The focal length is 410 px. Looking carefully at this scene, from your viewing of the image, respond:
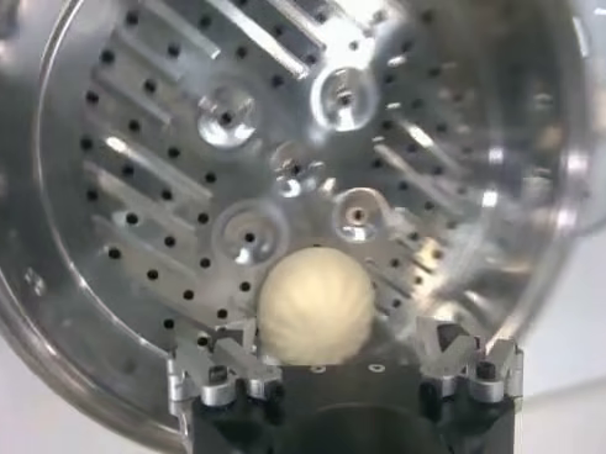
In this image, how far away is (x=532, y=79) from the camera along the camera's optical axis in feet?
0.759

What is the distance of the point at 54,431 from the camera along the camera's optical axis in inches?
15.83

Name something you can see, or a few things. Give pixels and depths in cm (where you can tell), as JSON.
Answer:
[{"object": "baozi", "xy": [316, 309]}, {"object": "tray", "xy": [168, 185], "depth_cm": 24.1}]

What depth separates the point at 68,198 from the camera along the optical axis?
0.225m

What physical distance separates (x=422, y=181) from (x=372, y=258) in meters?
0.063

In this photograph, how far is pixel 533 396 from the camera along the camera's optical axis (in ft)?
1.733

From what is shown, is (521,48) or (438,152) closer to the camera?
(521,48)

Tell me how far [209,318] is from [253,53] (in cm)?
16.6

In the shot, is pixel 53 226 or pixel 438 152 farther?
pixel 438 152

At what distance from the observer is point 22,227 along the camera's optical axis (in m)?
0.202

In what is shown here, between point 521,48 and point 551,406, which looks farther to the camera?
point 551,406

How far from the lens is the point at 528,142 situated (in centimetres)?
24.9

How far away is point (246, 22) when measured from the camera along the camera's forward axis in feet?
0.759

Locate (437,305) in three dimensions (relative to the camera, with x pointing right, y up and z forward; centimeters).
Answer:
(9.6, -5.6, 28.6)

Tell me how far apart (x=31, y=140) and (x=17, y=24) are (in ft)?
0.173

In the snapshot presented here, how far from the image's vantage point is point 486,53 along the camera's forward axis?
0.252 meters

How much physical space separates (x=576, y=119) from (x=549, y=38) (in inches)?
1.79

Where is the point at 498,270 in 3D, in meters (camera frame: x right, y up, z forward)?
(0.128, -0.029, 0.260)
